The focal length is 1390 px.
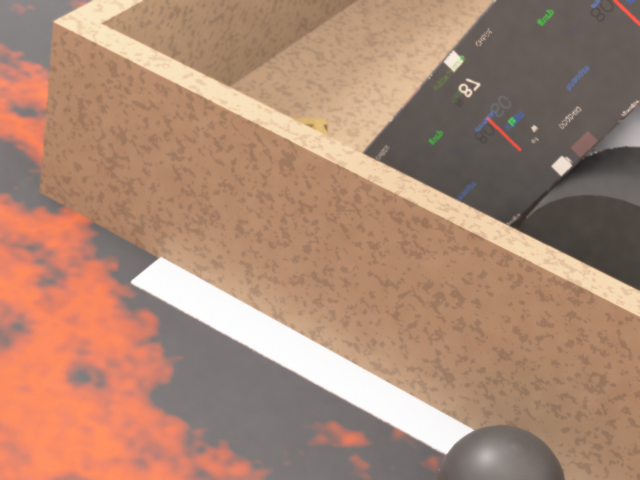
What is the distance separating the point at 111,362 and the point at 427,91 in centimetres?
14.7

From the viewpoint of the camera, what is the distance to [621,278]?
0.473 meters

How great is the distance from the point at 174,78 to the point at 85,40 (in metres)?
0.036

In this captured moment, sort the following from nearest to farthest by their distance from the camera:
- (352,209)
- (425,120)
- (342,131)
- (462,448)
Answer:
(462,448), (352,209), (425,120), (342,131)

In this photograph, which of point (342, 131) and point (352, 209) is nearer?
point (352, 209)

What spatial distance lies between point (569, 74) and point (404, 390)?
0.121 meters

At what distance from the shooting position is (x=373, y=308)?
18.53 inches

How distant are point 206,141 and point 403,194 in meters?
0.075

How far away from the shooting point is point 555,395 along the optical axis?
1.469ft

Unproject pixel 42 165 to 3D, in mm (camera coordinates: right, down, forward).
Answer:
(-105, -28, 523)

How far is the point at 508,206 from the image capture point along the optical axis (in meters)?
0.502

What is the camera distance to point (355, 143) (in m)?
0.593

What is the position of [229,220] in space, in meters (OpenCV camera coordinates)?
(-0.032, -0.007, 0.486)

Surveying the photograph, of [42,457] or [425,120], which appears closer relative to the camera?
[42,457]

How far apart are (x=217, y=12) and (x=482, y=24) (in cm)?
13.6

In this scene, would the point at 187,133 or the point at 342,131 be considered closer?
the point at 187,133

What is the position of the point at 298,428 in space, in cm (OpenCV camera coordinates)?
(-0.7, 6.2, 45.9)

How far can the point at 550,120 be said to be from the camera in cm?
47.6

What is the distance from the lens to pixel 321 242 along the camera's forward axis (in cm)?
46.9

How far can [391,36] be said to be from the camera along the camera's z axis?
0.672 m

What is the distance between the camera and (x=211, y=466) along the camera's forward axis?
0.439m

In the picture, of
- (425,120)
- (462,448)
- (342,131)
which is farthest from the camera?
(342,131)
